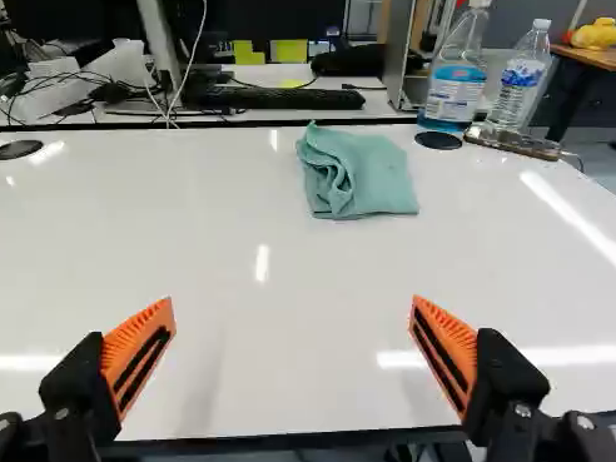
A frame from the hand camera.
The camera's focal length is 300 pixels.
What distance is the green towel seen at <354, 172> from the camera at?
around 45.1 cm

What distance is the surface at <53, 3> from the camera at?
around 52.6 cm

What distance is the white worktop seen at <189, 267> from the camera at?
around 31.8 cm

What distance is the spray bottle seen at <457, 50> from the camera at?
around 59.6 cm

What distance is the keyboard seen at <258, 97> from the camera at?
around 72.2 cm

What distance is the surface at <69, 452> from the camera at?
around 8.6 cm

